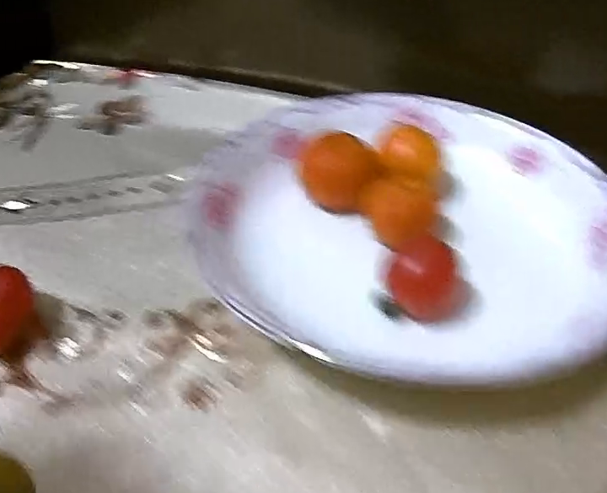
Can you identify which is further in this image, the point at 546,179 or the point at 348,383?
the point at 546,179

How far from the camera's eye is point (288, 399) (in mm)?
204

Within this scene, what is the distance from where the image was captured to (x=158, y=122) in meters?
0.349

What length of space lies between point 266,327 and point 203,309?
5.6cm

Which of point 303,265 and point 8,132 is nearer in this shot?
point 303,265

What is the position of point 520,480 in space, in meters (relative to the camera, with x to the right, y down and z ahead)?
(0.069, 0.071, 0.177)

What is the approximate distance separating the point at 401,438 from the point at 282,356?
5.3 cm

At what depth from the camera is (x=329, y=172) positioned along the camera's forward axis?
261 mm

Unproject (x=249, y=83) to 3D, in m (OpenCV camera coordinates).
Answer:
(-0.032, -0.101, 0.373)

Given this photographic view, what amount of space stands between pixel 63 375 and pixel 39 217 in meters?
0.105

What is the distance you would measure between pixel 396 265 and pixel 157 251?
4.18 inches

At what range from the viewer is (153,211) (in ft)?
0.941

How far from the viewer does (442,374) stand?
0.562 ft

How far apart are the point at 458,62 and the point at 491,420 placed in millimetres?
193

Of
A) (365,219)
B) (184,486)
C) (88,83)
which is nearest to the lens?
(184,486)

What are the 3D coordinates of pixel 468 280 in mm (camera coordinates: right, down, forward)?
(64, 12, 240)

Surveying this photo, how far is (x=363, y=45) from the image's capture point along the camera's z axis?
0.328 m

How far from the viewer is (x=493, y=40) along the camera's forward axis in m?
0.293

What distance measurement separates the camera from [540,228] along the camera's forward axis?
258mm

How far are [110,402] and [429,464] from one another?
0.358ft

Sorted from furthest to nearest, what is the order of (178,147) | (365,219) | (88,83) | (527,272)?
(88,83), (178,147), (365,219), (527,272)

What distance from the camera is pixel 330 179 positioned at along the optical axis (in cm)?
26.1

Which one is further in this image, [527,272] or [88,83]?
[88,83]
